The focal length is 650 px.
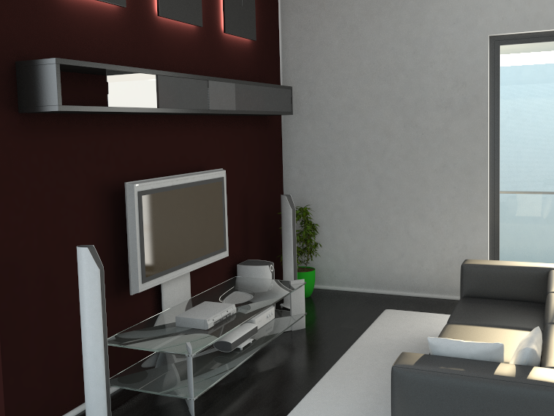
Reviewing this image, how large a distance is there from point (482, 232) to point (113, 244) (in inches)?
152

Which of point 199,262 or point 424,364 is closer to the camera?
point 424,364

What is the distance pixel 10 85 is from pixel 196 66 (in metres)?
2.18

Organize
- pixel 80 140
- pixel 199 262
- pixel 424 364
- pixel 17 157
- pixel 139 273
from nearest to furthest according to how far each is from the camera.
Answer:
pixel 424 364 < pixel 17 157 < pixel 80 140 < pixel 139 273 < pixel 199 262

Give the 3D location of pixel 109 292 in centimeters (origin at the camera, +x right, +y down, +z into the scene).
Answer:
(-120, 60, 462)

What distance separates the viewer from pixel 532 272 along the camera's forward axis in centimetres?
531

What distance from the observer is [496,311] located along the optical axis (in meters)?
5.04

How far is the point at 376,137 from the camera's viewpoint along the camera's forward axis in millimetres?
7014

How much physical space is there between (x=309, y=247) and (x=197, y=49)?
2812mm

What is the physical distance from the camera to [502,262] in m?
5.48

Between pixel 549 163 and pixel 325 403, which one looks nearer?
pixel 325 403

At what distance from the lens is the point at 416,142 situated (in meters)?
6.85

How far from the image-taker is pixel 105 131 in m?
4.53

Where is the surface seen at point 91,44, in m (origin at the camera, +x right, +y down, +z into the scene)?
(-1.27, -1.11, 4.36)

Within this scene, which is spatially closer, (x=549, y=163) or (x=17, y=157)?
(x=17, y=157)

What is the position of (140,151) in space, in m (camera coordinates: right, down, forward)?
(-1.04, -0.43, 4.92)

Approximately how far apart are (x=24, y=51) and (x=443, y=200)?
4.51 m

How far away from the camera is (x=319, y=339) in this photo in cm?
570

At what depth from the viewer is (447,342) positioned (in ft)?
11.1

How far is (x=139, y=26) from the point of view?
485cm

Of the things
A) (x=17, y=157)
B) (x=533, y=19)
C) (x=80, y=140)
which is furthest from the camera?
(x=533, y=19)

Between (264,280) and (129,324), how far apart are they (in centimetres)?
160

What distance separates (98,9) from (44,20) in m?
0.55
